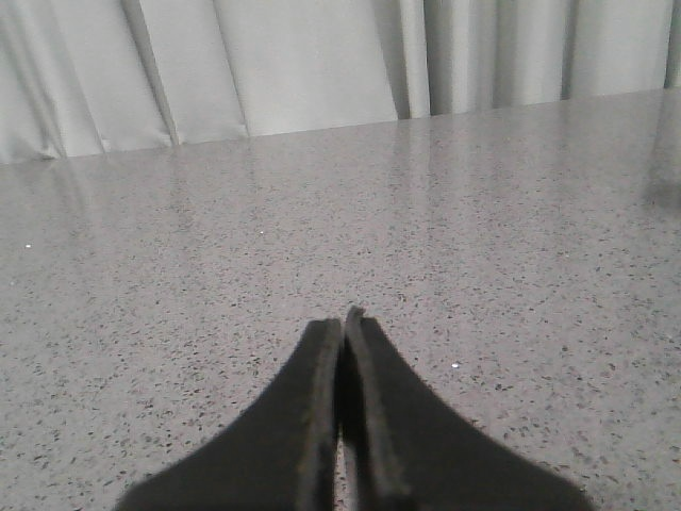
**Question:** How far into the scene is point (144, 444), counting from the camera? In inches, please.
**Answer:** 8.3 in

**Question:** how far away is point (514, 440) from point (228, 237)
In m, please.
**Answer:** 0.255 m

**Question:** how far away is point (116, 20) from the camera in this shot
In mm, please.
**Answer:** 583 mm

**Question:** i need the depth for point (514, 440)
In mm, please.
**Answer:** 192 mm

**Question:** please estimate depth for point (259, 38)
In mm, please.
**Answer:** 610 mm

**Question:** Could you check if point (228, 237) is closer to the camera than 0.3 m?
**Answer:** Nope

